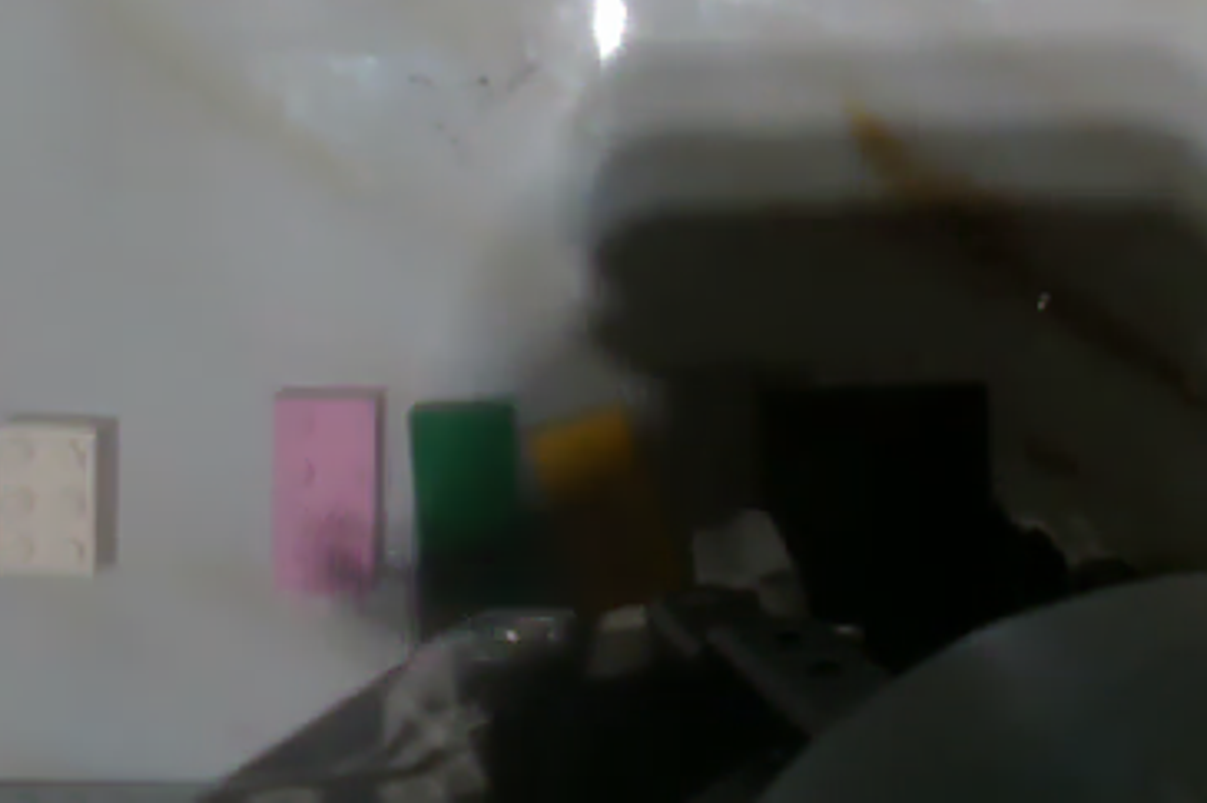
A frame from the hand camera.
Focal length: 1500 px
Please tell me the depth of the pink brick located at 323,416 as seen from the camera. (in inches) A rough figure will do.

The depth is 9 in.

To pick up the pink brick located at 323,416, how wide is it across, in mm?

Around 16 mm, I'd say.

